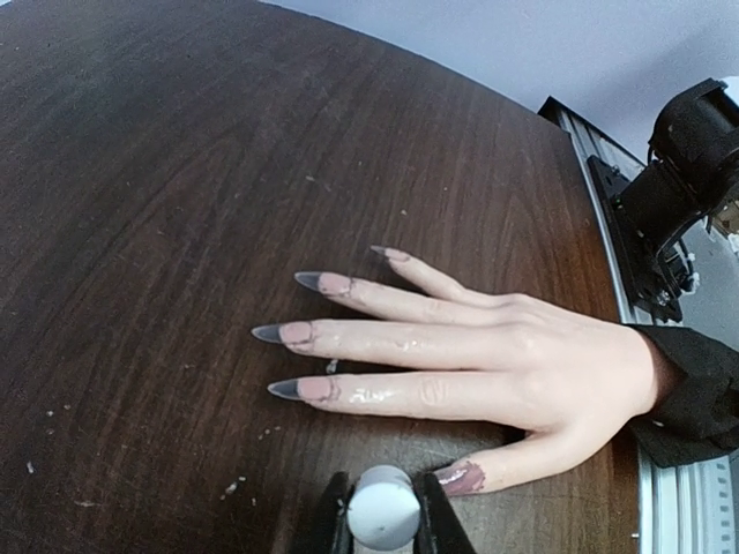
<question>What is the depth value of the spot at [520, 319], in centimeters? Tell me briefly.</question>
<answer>The spot at [520, 319] lies at roughly 16.1cm from the camera.</answer>
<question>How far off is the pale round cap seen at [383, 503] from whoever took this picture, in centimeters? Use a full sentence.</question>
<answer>In camera coordinates, the pale round cap seen at [383, 503] has a depth of 7.3cm.</answer>
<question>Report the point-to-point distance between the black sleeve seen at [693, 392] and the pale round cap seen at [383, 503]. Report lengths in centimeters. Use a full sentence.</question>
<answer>The estimated distance from the pale round cap seen at [383, 503] to the black sleeve seen at [693, 392] is 18.5cm.</answer>
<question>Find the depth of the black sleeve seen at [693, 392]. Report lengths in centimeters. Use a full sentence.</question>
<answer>From the viewpoint of this photo, the black sleeve seen at [693, 392] is 15.5cm away.</answer>
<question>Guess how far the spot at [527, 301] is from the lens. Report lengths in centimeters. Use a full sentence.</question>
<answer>The camera sees the spot at [527, 301] at a depth of 17.6cm.</answer>
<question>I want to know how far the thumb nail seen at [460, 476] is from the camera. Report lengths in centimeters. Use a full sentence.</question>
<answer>The thumb nail seen at [460, 476] is at a depth of 12.1cm.</answer>
